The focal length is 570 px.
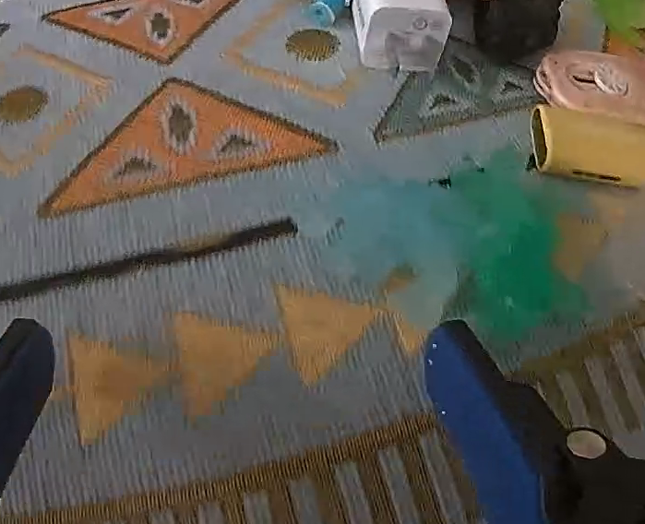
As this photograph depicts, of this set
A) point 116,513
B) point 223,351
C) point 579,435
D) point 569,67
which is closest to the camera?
point 579,435

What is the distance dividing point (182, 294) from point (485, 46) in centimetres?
13.1

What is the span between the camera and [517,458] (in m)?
0.08

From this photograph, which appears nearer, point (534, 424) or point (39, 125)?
point (534, 424)

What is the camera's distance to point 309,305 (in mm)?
139

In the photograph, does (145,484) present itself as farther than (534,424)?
Yes

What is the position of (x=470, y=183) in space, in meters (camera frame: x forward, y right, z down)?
(0.161, 0.043, -0.022)

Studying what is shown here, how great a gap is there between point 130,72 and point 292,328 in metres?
0.10

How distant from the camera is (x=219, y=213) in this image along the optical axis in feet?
0.48

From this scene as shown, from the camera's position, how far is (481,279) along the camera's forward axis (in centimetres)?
14.7

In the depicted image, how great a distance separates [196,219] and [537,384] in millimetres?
99

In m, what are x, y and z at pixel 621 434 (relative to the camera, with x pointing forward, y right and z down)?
(0.133, 0.081, 0.049)

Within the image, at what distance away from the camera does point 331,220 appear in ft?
0.49

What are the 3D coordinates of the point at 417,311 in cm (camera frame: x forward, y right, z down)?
(14.2, 2.4, 1.3)

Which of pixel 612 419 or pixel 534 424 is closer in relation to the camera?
pixel 534 424

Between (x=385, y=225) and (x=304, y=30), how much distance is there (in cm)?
7.8

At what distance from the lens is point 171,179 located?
5.86 inches

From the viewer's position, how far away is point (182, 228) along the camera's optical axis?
0.468ft

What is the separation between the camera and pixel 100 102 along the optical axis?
157 millimetres

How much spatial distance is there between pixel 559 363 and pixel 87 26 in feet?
0.60

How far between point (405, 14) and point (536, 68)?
0.06 metres

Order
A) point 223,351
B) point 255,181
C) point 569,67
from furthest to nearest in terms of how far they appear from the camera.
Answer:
point 569,67 → point 255,181 → point 223,351

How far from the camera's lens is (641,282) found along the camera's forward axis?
0.15m
